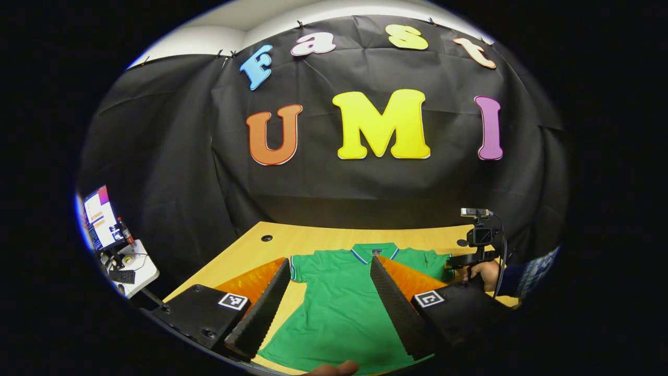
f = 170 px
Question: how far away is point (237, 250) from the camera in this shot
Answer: 0.565 meters

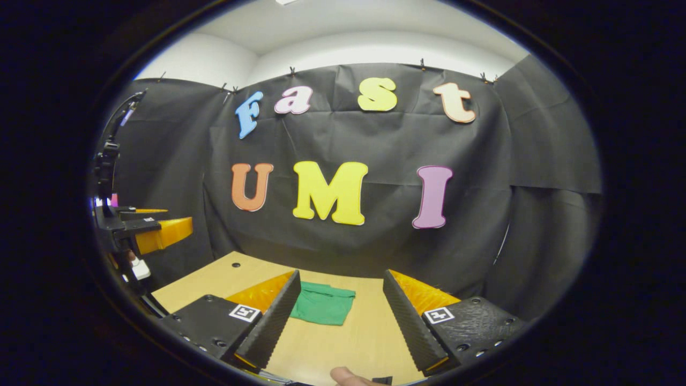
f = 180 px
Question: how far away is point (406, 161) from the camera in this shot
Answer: 0.707 meters

